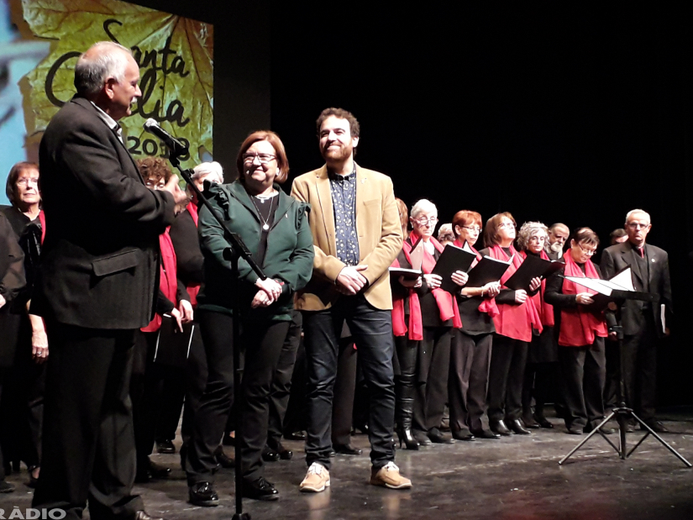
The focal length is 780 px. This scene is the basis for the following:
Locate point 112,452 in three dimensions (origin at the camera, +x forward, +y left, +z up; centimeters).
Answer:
(253, 76, -62)

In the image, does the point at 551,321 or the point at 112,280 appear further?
the point at 551,321

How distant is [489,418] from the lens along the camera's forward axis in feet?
17.4

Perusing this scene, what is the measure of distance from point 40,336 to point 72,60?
3.08m

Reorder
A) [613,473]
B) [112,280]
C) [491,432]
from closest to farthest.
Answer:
[112,280] → [613,473] → [491,432]

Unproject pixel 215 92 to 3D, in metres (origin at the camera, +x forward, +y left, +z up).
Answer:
(6.91, 1.16, 1.48)

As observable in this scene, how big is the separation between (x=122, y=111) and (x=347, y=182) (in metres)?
1.19

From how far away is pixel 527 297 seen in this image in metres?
5.27

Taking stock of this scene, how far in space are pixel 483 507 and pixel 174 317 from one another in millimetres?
1599

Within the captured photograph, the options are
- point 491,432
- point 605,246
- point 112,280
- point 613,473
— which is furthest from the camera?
point 605,246

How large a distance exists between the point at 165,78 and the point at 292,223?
378cm

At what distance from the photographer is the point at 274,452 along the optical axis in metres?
4.23

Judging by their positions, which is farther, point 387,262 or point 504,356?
point 504,356

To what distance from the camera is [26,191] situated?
12.7 feet

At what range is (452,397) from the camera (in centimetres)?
506

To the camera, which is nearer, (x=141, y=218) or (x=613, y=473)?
(x=141, y=218)

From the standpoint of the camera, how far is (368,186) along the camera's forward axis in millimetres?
3494

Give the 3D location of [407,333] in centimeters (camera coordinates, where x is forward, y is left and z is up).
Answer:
(476, -38, -45)

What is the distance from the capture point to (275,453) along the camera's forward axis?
166 inches

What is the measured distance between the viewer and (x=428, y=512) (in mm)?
2908

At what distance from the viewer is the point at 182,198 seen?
12.6 feet

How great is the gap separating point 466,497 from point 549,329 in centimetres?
289

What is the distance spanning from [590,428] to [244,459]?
318 cm
